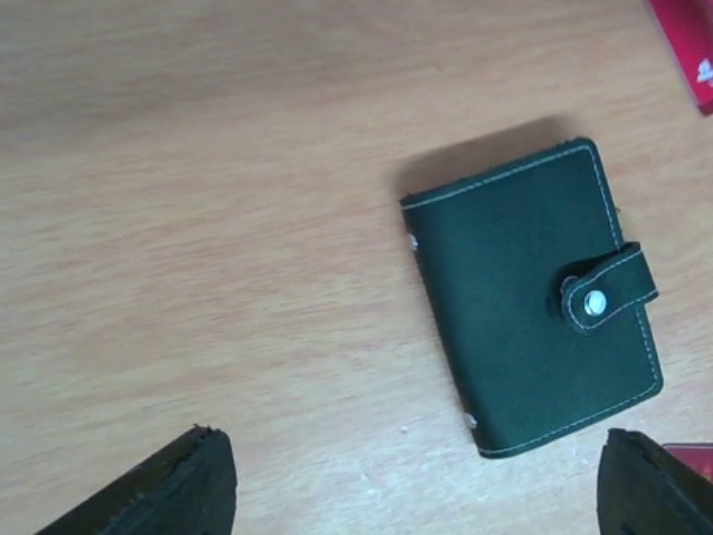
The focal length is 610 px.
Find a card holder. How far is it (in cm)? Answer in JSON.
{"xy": [539, 288], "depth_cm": 22.2}
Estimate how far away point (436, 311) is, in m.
0.223
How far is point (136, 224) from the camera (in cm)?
21.3
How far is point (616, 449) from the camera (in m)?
0.095
